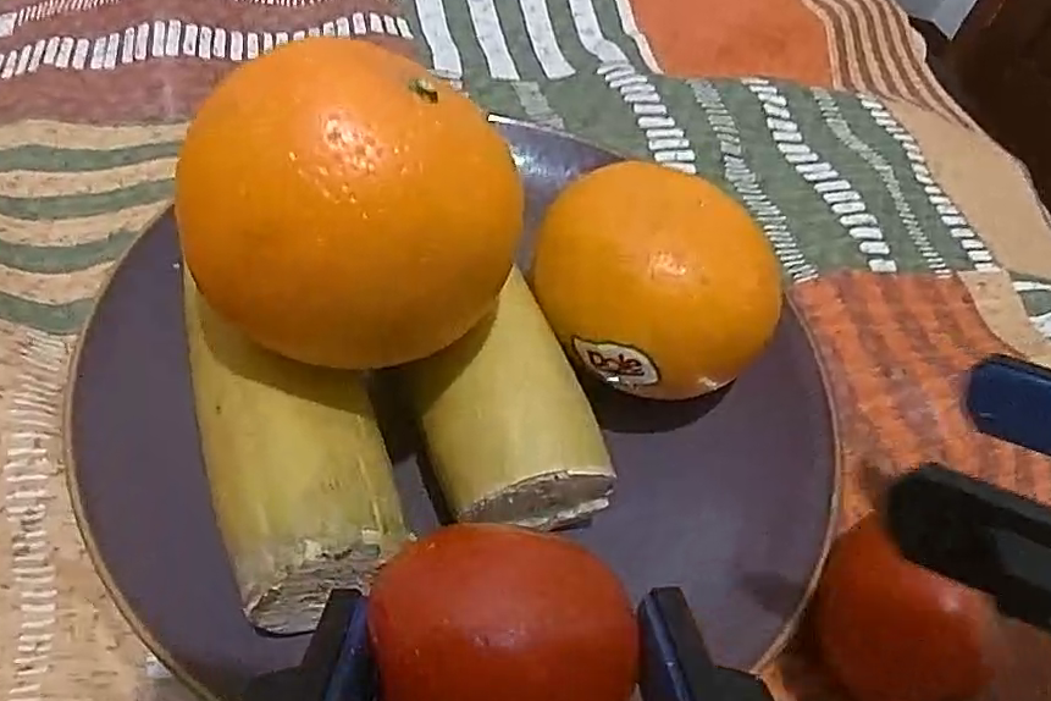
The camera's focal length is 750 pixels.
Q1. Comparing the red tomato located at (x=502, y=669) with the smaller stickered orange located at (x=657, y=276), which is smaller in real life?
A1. red tomato

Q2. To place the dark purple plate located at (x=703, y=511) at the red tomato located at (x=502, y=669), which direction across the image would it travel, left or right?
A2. left

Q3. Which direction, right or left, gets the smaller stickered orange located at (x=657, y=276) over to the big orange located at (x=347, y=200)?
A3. left

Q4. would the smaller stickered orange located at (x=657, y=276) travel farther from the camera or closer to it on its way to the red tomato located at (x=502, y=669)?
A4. closer

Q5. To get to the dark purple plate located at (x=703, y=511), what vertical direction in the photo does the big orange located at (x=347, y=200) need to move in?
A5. down

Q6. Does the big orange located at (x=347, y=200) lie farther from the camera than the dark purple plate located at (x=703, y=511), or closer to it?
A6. closer

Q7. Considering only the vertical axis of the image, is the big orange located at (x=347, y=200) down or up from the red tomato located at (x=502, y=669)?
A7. up

